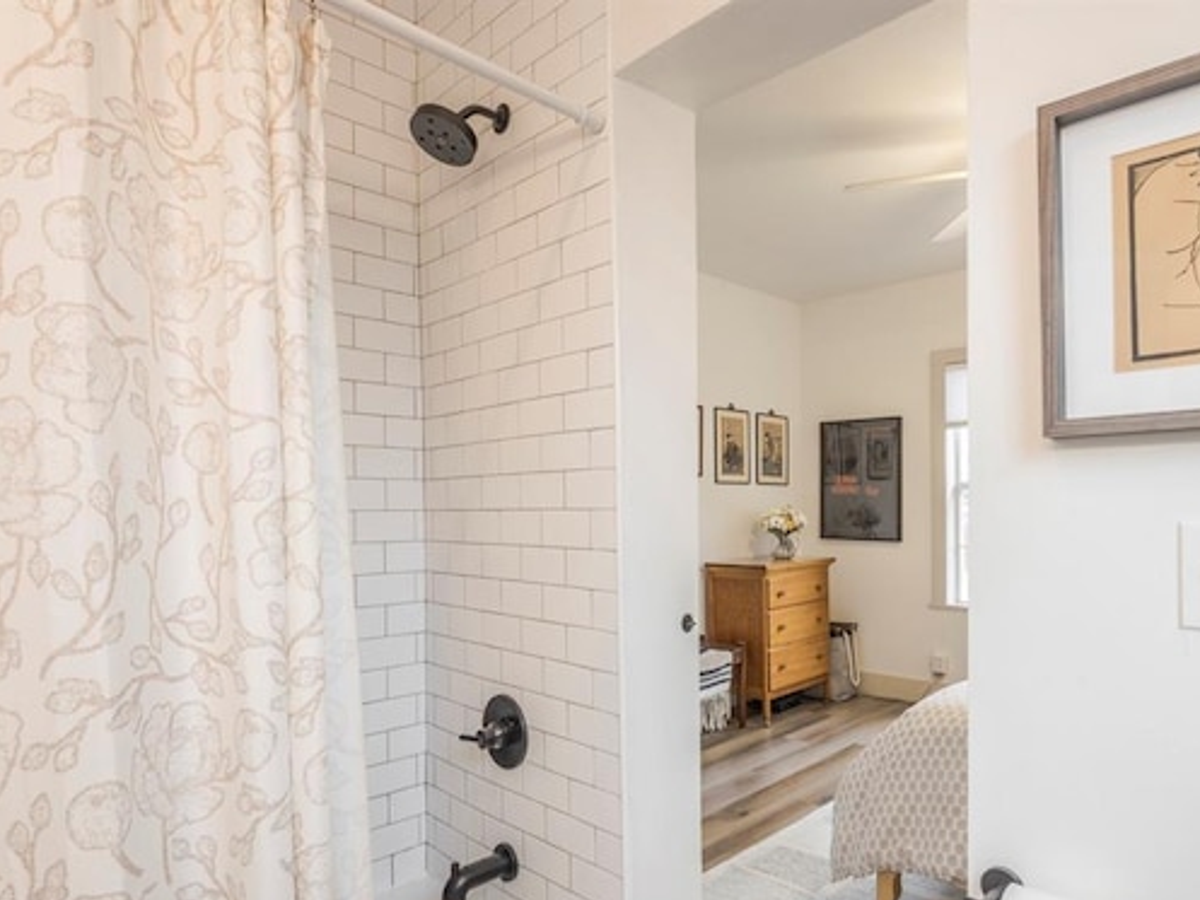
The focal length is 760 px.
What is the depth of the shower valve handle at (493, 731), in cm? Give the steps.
Endpoints: (517, 701), (479, 748)
True span ≈ 13.1 cm
Apparent span = √((517 − 479)² + (748 − 701)²) = 60 px
Depth = focal length × true span / apparent span = 760 × 13.1 / 60 = 165.9 cm
